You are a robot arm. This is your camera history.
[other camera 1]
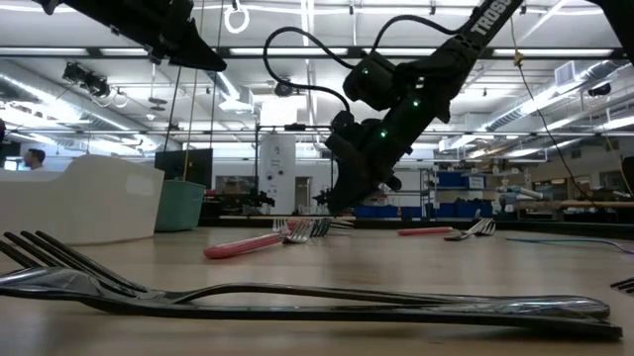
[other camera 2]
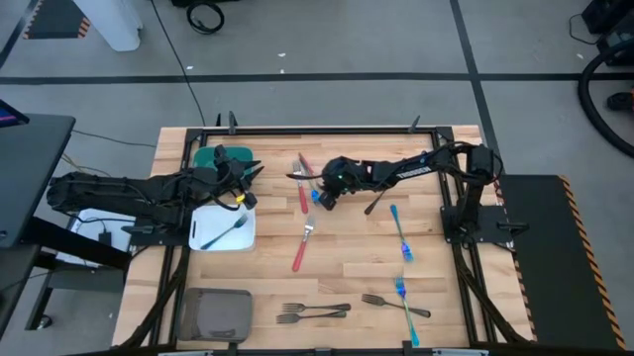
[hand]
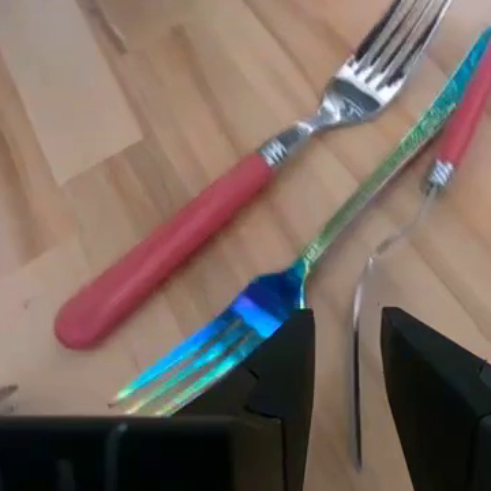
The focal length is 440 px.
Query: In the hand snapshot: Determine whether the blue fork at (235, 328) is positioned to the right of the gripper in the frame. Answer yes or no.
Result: No
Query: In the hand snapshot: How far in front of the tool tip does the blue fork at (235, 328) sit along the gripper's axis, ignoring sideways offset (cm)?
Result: 3.4
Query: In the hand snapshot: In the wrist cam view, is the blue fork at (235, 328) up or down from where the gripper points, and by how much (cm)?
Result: down: 2.2
